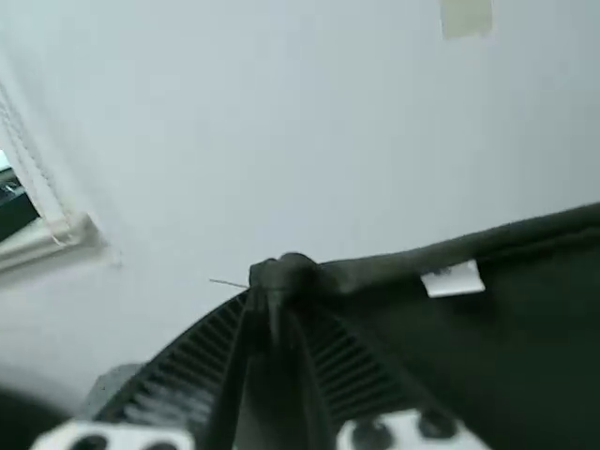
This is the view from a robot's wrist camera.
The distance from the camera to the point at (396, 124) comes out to 55.3 cm.
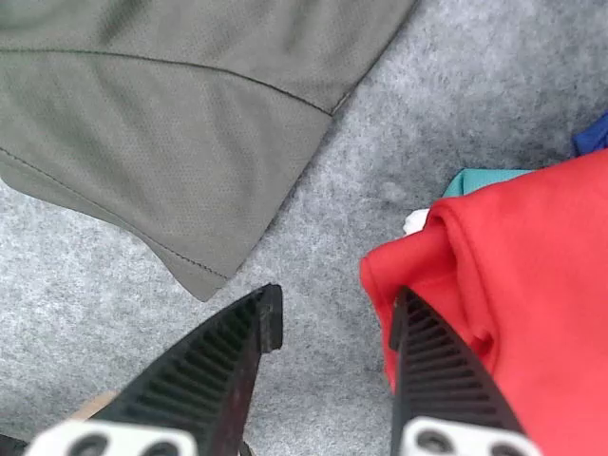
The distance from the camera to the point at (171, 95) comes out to 17.1 cm.
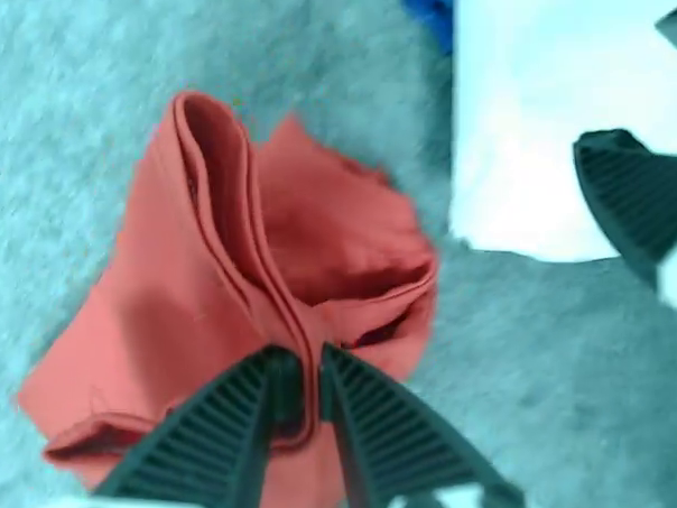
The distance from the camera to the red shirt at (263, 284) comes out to 12.8 cm.
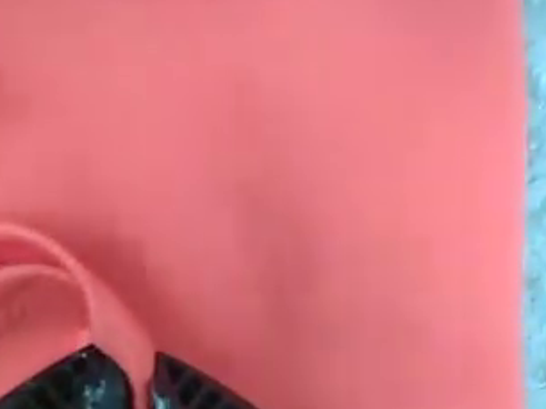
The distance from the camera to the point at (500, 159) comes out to 17.2 cm.
